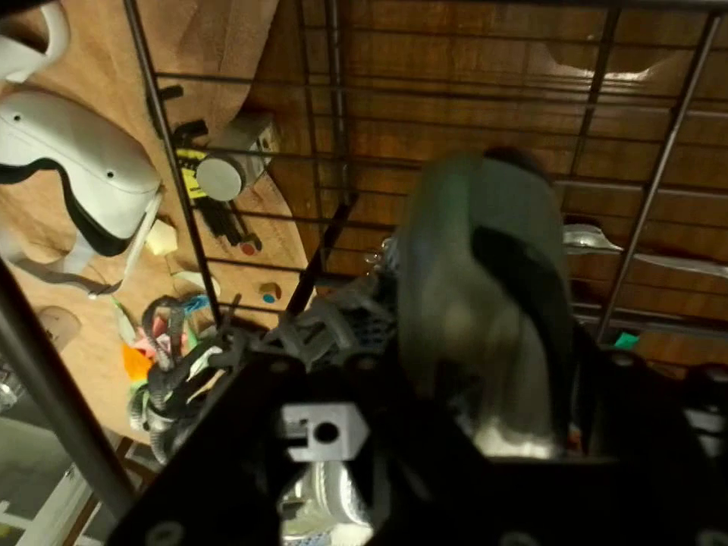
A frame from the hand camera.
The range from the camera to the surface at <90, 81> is 22.4 in.
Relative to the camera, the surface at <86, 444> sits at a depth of 8.4 in.
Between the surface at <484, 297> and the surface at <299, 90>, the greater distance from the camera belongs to the surface at <299, 90>.
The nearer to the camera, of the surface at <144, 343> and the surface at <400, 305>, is the surface at <400, 305>.
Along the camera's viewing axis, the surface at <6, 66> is 20.6 in out.
